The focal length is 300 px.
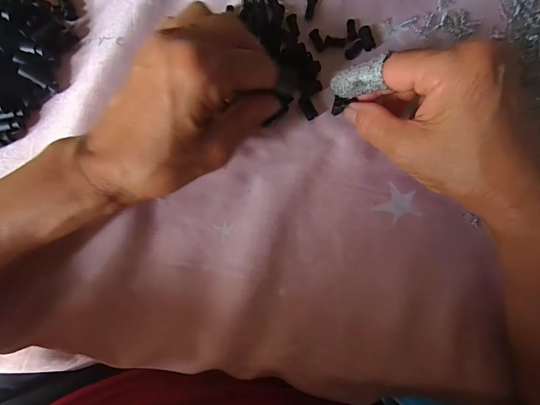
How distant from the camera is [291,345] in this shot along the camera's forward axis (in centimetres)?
21.1

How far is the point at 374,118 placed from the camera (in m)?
0.206

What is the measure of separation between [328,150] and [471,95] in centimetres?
9.8

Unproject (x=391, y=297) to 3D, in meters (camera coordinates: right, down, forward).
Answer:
(0.090, 0.071, 0.230)

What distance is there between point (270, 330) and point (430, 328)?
0.389 feet

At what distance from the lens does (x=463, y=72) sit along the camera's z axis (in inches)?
6.43

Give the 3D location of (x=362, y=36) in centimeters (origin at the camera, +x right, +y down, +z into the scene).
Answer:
(7.5, -13.6, 25.8)

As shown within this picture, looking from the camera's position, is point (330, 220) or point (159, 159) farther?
point (330, 220)

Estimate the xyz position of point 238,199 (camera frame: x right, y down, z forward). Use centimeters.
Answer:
(-2.4, -0.2, 22.9)

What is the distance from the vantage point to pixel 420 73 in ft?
0.590

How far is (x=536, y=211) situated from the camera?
169mm

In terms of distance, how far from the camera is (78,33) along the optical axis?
233 mm

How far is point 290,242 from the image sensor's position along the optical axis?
22.6 centimetres

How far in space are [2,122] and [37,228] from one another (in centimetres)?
12.0

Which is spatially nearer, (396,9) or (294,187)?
(294,187)

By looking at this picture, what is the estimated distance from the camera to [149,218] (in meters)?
0.216

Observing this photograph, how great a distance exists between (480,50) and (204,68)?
139 mm

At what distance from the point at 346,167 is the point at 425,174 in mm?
63

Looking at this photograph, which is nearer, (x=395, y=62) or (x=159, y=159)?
(x=159, y=159)

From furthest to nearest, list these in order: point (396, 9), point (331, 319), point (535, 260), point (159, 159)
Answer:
point (396, 9)
point (331, 319)
point (535, 260)
point (159, 159)

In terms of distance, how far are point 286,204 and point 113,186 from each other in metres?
0.120

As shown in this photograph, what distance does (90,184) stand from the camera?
0.155m

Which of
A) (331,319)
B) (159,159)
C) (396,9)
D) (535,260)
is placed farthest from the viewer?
(396,9)
